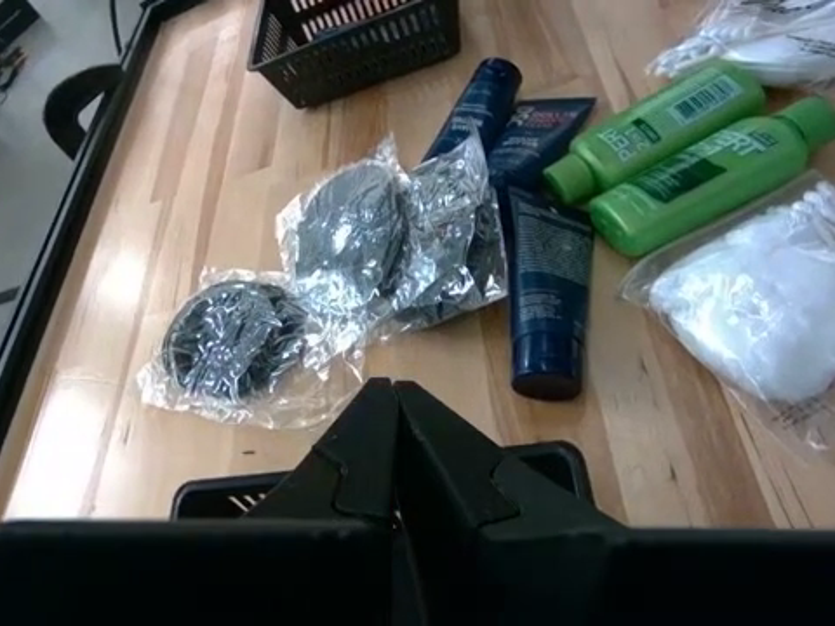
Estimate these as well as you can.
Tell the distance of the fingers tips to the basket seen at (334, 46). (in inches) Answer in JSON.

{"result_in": 13.4}

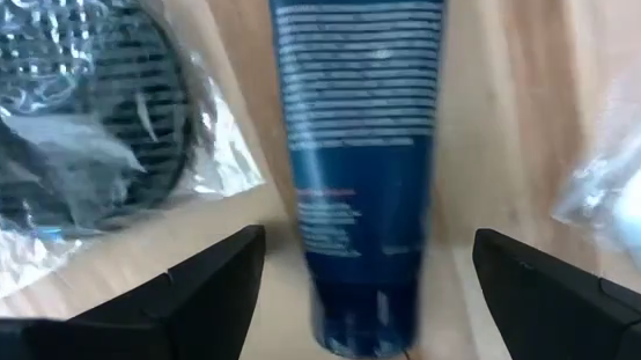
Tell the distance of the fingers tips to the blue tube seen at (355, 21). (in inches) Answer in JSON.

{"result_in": 2.4}

